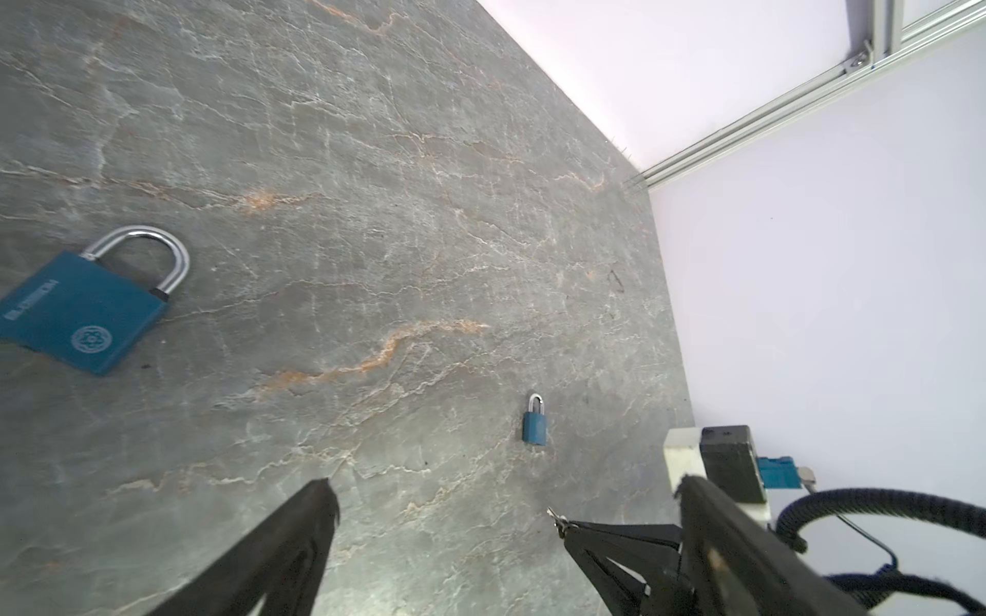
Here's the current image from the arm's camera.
When adding a border on one side to centre the silver shackle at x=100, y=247, which side is left without a border, right or left? Answer: Right
Counting items across the picture from one side, which side, right or left, should you count from for the silver shackle to be counted after the padlock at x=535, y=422? Answer: Right
